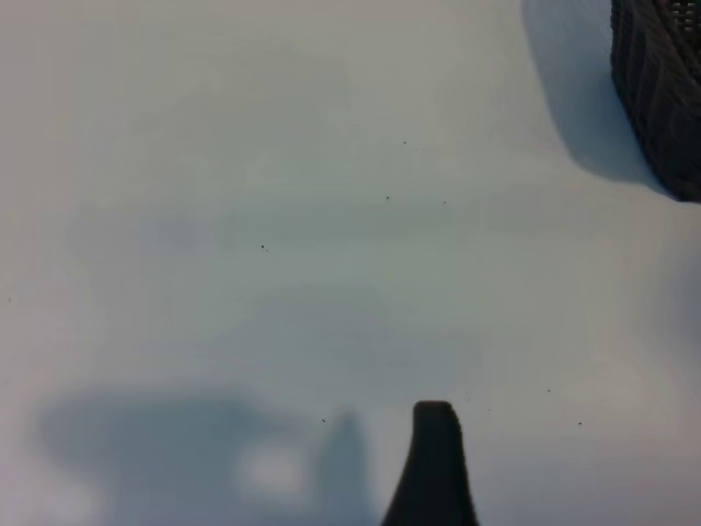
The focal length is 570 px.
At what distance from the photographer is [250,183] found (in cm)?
27.2

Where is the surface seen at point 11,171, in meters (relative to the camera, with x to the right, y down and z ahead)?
(-0.166, -0.037, 0.275)

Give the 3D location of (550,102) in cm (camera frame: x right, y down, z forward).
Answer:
(10.4, -7.9, 30.6)

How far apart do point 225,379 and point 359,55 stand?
0.20m

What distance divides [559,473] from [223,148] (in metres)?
0.21

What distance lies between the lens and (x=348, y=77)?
0.32m

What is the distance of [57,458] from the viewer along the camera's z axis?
0.669ft

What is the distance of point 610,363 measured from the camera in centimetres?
22.4

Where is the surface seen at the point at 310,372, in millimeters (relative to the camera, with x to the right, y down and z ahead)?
(-18, 48, 221)

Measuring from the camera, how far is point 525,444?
0.21 meters

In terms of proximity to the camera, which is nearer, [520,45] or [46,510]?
[46,510]

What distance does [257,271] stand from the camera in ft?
0.81

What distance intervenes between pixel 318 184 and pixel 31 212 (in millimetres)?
132

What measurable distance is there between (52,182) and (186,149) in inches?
2.52

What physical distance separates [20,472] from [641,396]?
22.9cm

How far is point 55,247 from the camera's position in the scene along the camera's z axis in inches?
9.90

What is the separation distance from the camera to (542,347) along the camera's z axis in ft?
0.74

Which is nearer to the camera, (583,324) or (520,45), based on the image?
(583,324)

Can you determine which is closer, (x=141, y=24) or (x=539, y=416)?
(x=539, y=416)

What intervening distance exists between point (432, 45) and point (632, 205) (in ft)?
0.47

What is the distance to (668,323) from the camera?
0.766 feet
